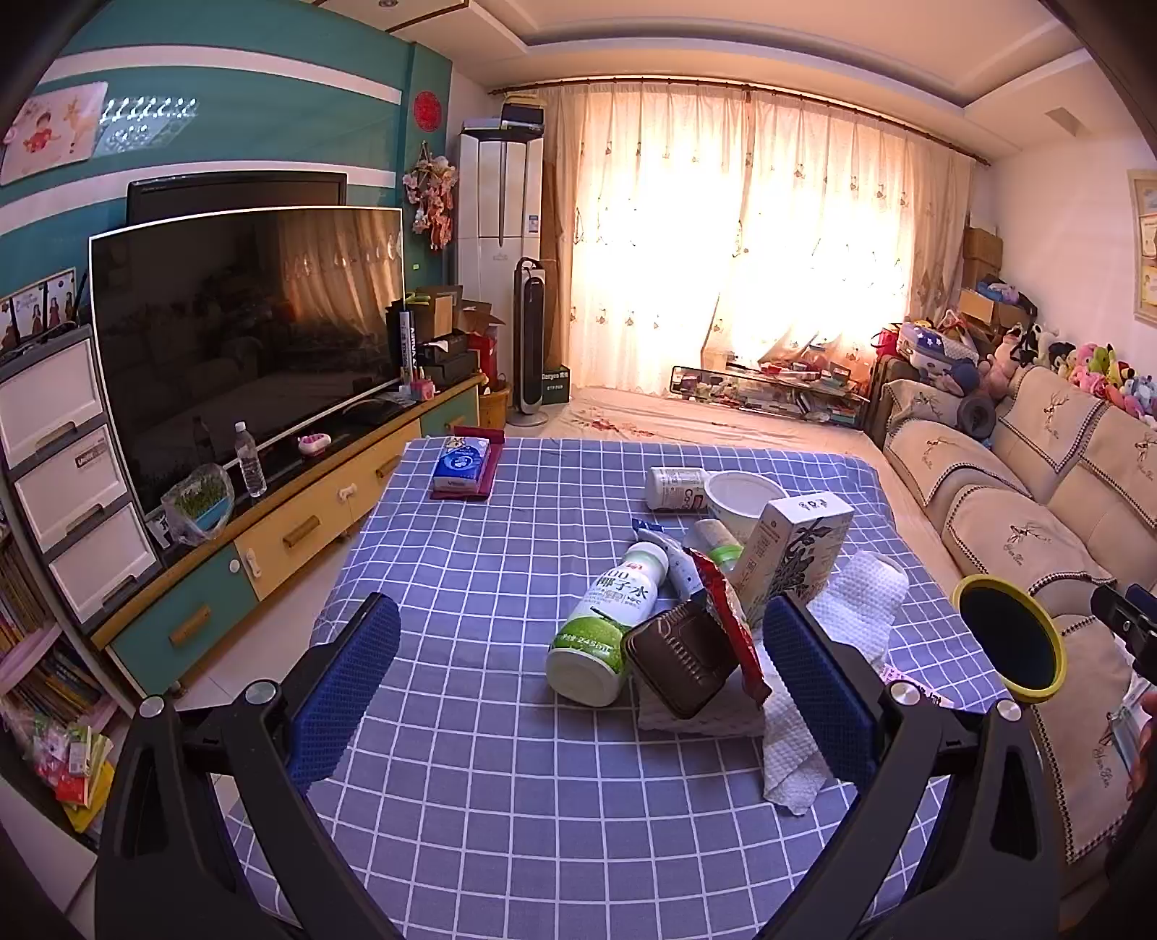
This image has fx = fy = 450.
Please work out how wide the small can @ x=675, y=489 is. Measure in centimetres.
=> 7 cm.
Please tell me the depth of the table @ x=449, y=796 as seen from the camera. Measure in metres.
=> 0.21 m.
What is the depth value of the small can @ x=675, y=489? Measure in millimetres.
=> 475 mm.
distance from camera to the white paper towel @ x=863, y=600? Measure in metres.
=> 0.26 m.
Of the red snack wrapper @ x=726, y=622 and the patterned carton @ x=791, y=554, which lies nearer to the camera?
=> The red snack wrapper.
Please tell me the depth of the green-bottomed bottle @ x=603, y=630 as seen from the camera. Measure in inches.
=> 11 in.
